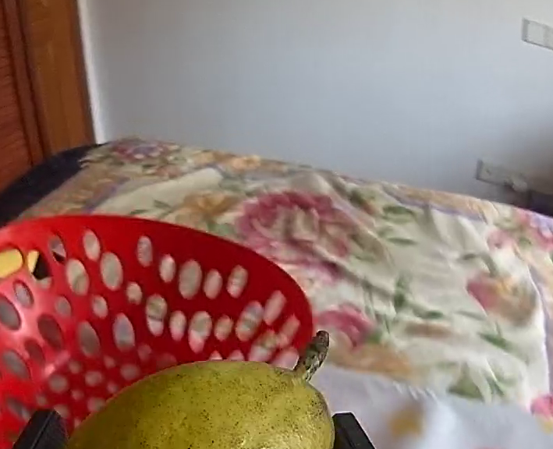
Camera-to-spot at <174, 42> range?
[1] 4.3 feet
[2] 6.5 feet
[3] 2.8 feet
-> [2] 6.5 feet
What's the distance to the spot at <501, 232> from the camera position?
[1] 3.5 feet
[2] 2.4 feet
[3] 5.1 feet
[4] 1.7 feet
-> [1] 3.5 feet
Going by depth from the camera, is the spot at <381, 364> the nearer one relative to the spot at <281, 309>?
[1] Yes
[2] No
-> [2] No
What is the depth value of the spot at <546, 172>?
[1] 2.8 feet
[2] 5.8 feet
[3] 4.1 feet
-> [2] 5.8 feet
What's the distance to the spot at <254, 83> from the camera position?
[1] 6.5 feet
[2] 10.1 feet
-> [1] 6.5 feet
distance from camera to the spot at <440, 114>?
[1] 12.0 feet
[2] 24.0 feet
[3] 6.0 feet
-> [3] 6.0 feet
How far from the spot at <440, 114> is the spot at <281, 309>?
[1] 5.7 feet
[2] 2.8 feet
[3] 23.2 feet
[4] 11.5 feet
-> [1] 5.7 feet
